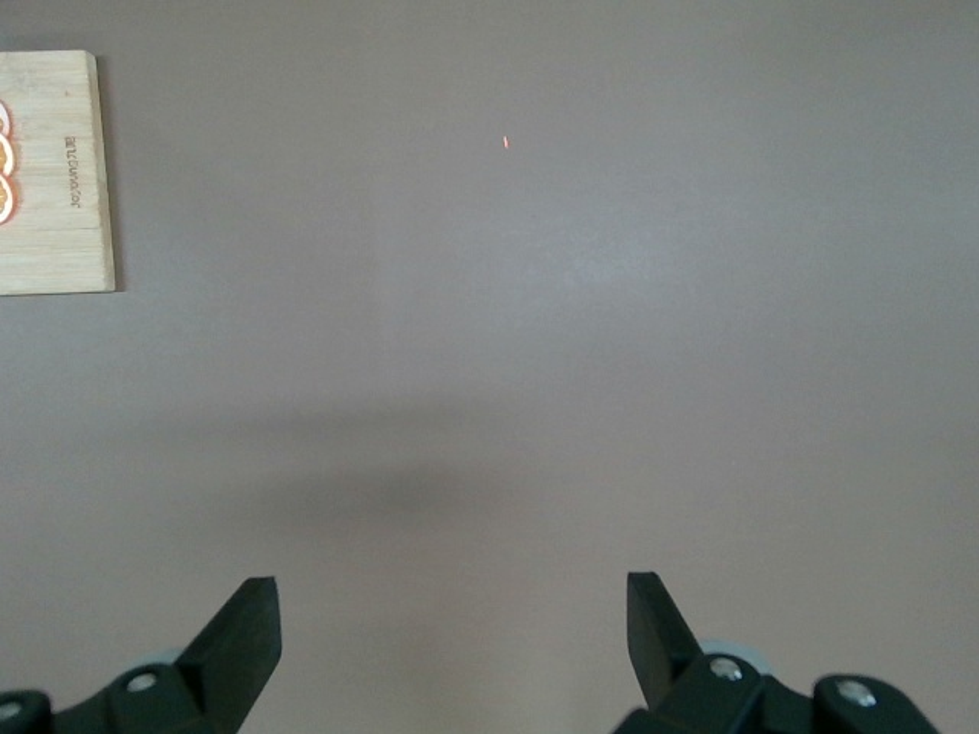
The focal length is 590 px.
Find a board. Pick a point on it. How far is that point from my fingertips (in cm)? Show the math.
Where the fingertips would meet: pixel (454, 584), depth ~ 16.4 cm
Board: pixel (55, 230), depth ~ 60.0 cm
Ahead = object depth - fingertip depth = 60.0 - 16.4 = 43.6 cm
Right of the fingertips ~ -43.7 cm
Down from the fingertips ~ -20.3 cm
Total distance = sqrt(ahead**2 + right**2 + down**2) = sqrt(43.6**2 + (-43.7)**2 + (-20.3)**2) = 65.0 cm
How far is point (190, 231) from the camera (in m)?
0.611
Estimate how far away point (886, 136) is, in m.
0.593
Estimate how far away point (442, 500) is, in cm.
63.4
